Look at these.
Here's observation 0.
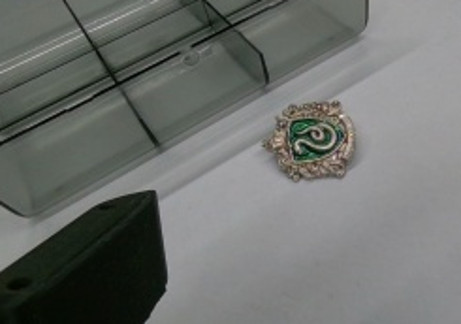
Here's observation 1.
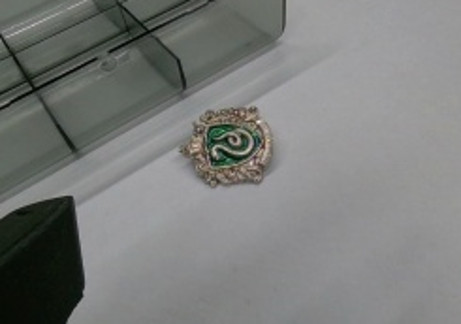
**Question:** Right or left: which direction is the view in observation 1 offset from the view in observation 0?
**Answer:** right

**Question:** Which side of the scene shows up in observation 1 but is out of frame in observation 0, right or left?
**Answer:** right

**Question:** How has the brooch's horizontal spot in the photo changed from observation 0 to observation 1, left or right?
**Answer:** left

